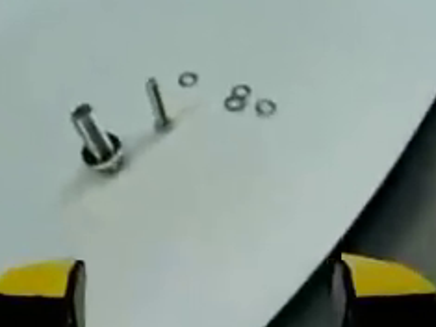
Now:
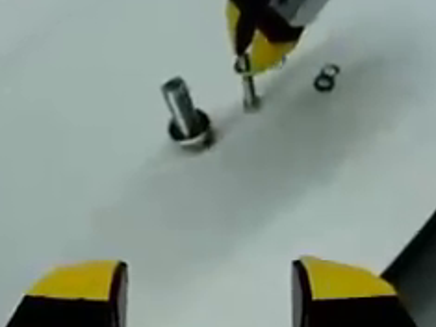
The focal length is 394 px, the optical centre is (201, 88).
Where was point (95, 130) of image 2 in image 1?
[19, 153]
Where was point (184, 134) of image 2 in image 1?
[97, 158]
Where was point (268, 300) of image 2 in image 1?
[189, 314]
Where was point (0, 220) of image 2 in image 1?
out of view
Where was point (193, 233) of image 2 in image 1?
[115, 252]
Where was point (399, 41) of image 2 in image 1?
[315, 60]
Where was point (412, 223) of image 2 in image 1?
[327, 238]
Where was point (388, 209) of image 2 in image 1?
[303, 224]
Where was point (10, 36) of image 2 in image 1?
out of view
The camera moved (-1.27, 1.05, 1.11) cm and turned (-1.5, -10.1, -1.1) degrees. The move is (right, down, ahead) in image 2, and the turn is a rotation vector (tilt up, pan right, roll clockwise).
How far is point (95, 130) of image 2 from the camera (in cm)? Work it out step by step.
Match in image 1: (19, 153)
Lens distortion: too large to triangulate
Depth by eye ≈ 37.4 cm
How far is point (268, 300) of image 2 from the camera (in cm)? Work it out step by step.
Match in image 1: (189, 314)
Lens distortion: too large to triangulate
Depth by eye ≈ 23.6 cm
